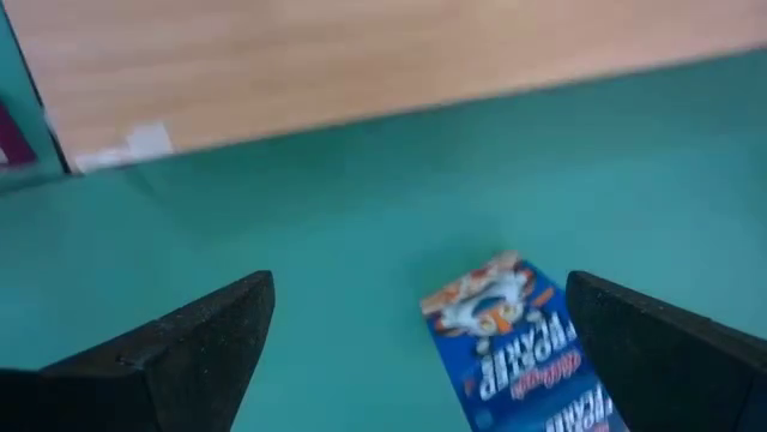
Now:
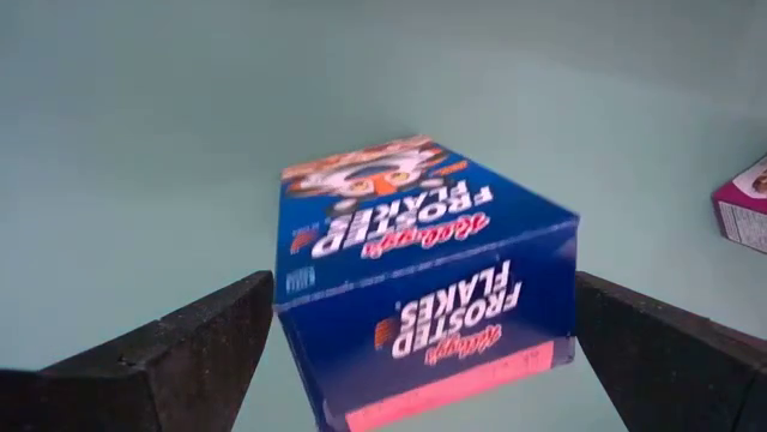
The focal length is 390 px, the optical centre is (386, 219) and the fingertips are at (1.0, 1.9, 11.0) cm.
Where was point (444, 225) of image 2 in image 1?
[553, 364]
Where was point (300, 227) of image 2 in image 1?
[462, 371]
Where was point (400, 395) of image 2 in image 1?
out of view
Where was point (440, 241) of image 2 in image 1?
[555, 381]
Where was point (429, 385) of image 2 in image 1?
out of view
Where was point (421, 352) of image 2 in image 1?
out of view
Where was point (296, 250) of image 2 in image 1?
[470, 394]
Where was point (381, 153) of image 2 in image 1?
[486, 278]
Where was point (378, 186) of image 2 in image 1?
[498, 323]
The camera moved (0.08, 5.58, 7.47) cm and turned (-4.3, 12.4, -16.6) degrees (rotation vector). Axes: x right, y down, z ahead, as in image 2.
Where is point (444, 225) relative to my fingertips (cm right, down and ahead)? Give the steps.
Same point in image 1: (553, 364)
Lens distortion: small
With the camera's turn undone = (553, 364) rotated by (4.3, -12.4, 16.6) degrees = (419, 352)
Disparity in y = 352 - 225 = 127 px
Pixels from centre = 352 - 219 = 133 px
Depth = (focal length × move down - pixels from centre × move ahead) / disparity = (390 × 5.58 - 133 × 7.47) / 127 = (2176.2 - 993.51) / 127 = 1182.69 / 127 = 9.3 cm
Right of the camera = (x - centre x) × depth / focal length = (444 - 386) × 9.3 / 390 = 1.4 cm
Down from the camera = (y - centre y) × depth / focal length = (225 - 219) × 9.3 / 390 = 0.1 cm
Offset = (right, down, depth) - fingertips = (1.4, 0.1, 9.3) - (1.0, 1.9, 11.0) = (0.4, -1.8, -1.7) cm
Between the fingers? no
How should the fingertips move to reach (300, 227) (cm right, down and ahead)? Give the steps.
Same point in image 1: (462, 371)
Lens distortion: small
With the camera's turn undone = (462, 371) rotated by (4.3, -12.4, 16.6) degrees = (336, 340)
Disparity in y = 340 - 227 = 113 px
Pixels from centre = 340 - 219 = 121 px
Depth = (focal length × move down - pixels from centre × move ahead) / disparity = (390 × 5.58 - 121 × 7.47) / 113 = (2176.2 - 903.87) / 113 = 1272.33 / 113 = 11.3 cm
Right of the camera = (x - centre x) × depth / focal length = (300 - 386) × 11.3 / 390 = -2.5 cm
Down from the camera = (y - centre y) × depth / focal length = (227 - 219) × 11.3 / 390 = 0.2 cm
Offset = (right, down, depth) - fingertips = (-2.5, 0.2, 11.3) - (1.0, 1.9, 11.0) = (-3.5, -1.7, 0.3) cm
Between the fingers? maybe
